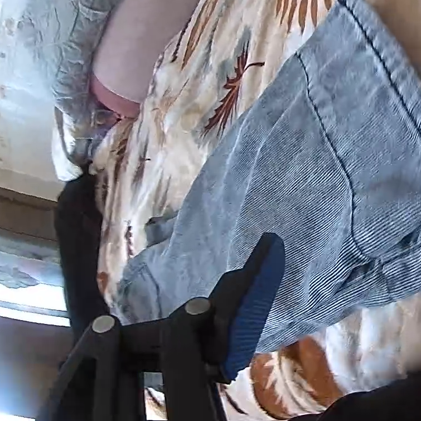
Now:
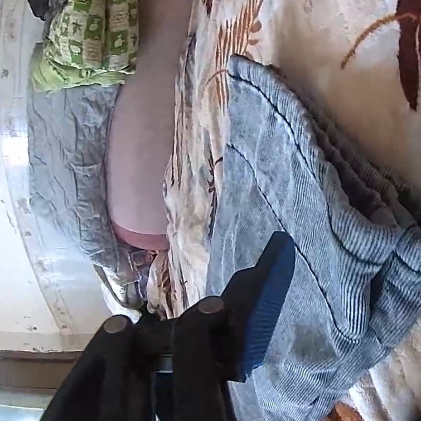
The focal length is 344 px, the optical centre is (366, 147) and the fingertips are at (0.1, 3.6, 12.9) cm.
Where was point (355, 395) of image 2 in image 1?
[333, 334]
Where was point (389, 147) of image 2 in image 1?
out of view
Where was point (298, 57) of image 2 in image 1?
[411, 23]
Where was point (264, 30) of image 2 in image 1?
out of view
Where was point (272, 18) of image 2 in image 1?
out of view
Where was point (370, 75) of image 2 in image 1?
out of view
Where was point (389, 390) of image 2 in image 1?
[378, 340]
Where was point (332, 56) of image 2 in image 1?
out of view
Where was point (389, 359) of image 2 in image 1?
[390, 311]
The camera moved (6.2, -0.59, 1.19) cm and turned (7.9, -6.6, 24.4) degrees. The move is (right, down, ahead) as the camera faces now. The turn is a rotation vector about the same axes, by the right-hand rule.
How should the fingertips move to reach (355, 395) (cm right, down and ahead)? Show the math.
In image 1: (333, 334)
Lens distortion: too large to triangulate
Depth by eye ~ 16.0 cm
Right of the camera ~ -0.6 cm
Down from the camera ~ 14.2 cm
Offset = (right, down, depth) - fingertips = (-0.6, 14.2, 16.0) - (0.1, 3.6, 12.9) = (-0.7, 10.6, 3.1) cm
If I closed now, would that point be between the fingertips? no
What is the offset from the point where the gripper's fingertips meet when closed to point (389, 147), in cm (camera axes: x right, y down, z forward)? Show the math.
In image 1: out of view, so can't triangulate
Depth by eye ~ 13.5 cm
Right of the camera = (x - centre x) * depth / focal length = (389 - 366) * 13.5 / 344 = 0.9 cm
Down from the camera = (y - centre y) * depth / focal length = (147 - 147) * 13.5 / 344 = 0.0 cm
Offset = (right, down, depth) - fingertips = (0.9, 0.0, 13.5) - (0.1, 3.6, 12.9) = (0.8, -3.6, 0.6) cm
If I closed now, would that point be between the fingertips? no
